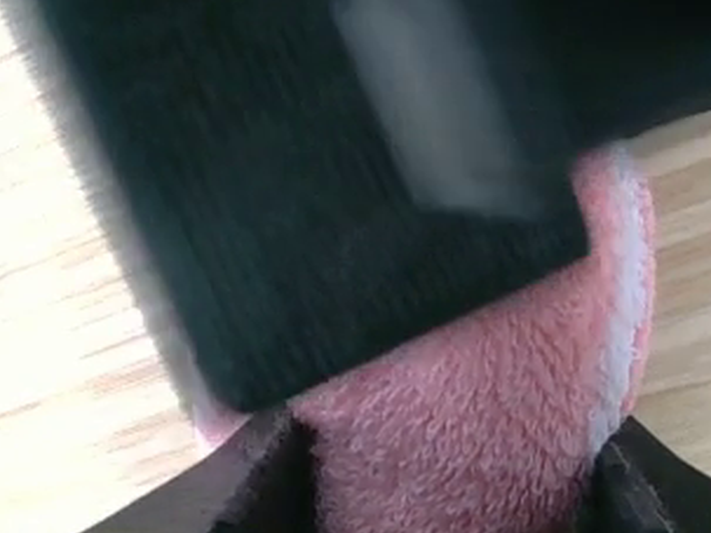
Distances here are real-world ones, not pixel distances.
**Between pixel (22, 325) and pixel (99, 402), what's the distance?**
I get 23 millimetres.

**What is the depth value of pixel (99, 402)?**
It's about 188 millimetres away.

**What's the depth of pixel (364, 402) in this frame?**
117 millimetres or so.

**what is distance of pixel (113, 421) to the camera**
I'd estimate 187 millimetres.

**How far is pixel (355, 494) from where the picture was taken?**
Around 120 millimetres.

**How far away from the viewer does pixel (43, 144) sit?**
Pixel (43, 144) sits about 194 millimetres away.

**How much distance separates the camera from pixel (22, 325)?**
Around 195 millimetres.

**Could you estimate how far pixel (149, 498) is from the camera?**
Its depth is about 100 millimetres.

